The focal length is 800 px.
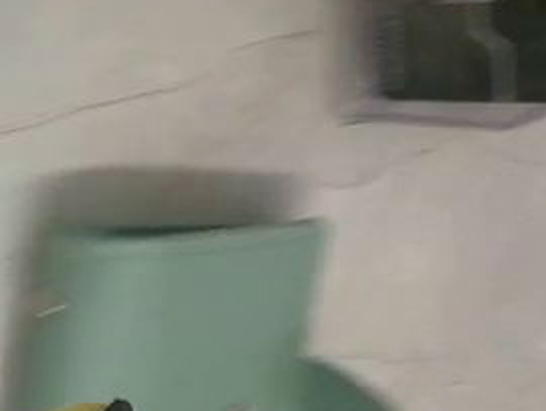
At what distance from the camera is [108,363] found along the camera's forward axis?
0.18 metres

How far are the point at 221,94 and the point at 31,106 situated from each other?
4.8 cm

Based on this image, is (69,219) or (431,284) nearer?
(69,219)

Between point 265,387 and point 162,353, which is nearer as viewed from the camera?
point 162,353

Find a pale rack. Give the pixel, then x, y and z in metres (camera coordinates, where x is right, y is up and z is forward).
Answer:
[498, 114], at (0.062, 0.025, 0.211)

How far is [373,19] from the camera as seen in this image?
218 millimetres

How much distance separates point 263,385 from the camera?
0.710 feet

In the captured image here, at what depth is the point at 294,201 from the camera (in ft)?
0.75

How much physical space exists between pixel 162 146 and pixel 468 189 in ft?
0.44

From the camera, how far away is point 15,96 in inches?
6.63

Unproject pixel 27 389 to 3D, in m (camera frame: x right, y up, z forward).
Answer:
(-0.054, -0.040, 0.187)

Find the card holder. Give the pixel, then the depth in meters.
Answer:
(168, 367), 0.192 meters

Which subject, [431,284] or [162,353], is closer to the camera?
[162,353]

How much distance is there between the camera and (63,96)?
0.574ft

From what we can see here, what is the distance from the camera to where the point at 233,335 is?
0.666 ft

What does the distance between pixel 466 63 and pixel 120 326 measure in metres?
0.11

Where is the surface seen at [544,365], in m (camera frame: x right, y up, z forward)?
(0.127, -0.075, 0.363)

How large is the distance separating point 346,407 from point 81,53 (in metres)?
0.12

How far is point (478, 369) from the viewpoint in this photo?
322 mm
